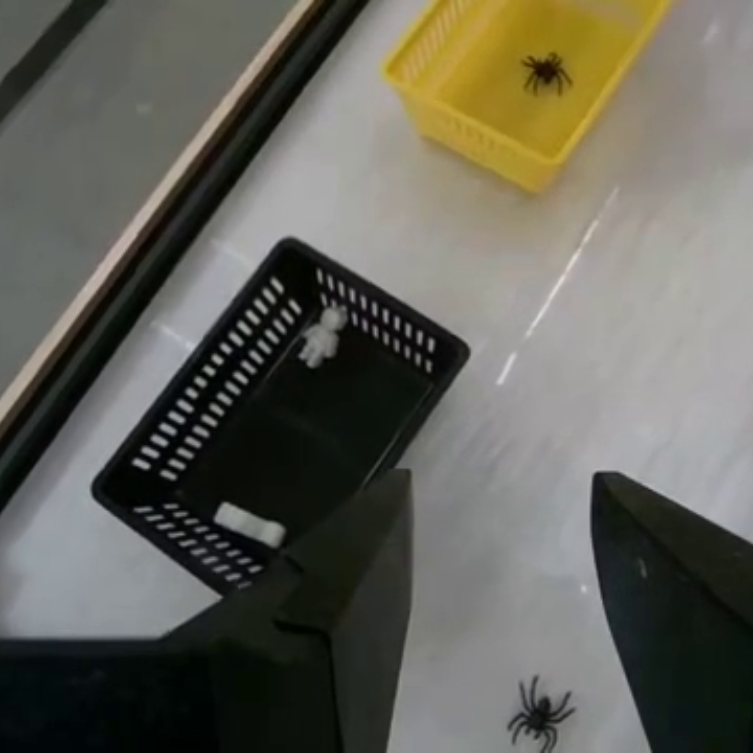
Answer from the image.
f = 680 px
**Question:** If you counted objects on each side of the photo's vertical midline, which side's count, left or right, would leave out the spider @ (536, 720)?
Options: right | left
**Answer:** left

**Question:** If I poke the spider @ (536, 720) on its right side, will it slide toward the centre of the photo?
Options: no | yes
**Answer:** yes

